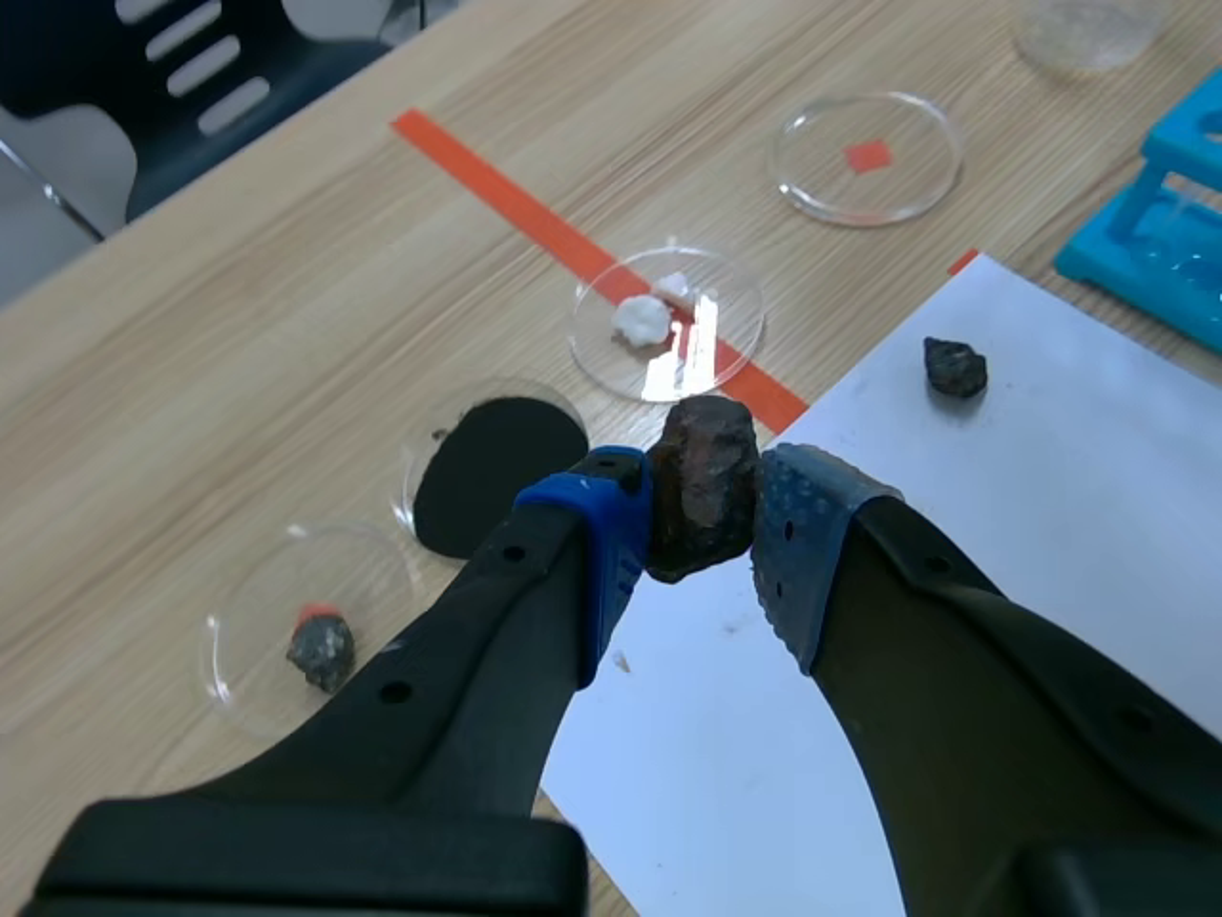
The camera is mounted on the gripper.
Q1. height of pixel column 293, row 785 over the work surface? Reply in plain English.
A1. It's 21.5 centimetres up.

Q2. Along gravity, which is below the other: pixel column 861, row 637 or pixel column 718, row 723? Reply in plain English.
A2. It's pixel column 718, row 723.

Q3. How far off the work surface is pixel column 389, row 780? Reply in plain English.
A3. It's 21.3 centimetres up.

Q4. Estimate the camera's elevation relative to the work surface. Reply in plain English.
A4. The camera is at 28.1 centimetres.

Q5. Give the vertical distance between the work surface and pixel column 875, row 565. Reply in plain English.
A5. It's 17.8 centimetres up.

